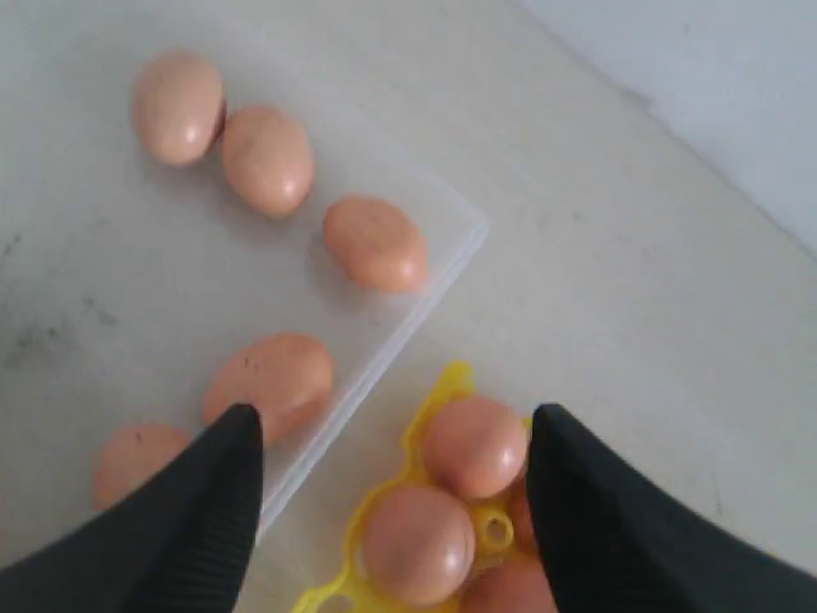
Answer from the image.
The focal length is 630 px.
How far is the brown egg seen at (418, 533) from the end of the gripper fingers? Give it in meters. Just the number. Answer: 0.130
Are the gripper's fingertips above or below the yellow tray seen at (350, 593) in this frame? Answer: above
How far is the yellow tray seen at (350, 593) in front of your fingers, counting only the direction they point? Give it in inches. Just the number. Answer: 3.6
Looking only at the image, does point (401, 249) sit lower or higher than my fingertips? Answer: higher
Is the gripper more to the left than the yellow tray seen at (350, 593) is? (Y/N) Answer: N
